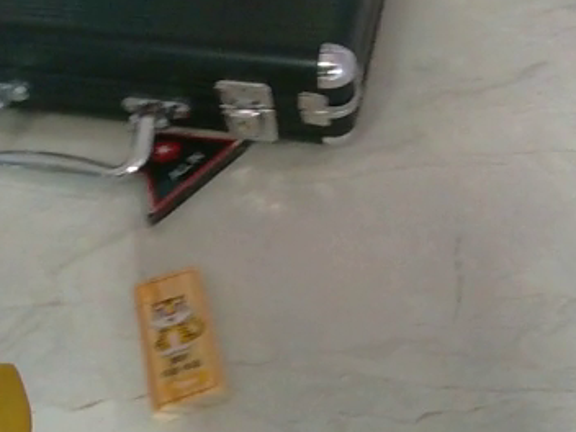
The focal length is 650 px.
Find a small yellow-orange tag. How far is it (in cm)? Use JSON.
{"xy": [177, 336], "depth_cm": 26.8}
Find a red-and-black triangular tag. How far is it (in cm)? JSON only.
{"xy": [189, 171], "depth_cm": 33.4}
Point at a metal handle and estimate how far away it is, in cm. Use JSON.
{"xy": [58, 161], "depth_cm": 33.4}
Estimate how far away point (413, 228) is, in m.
0.314
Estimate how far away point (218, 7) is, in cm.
32.6
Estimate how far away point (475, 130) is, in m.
0.353
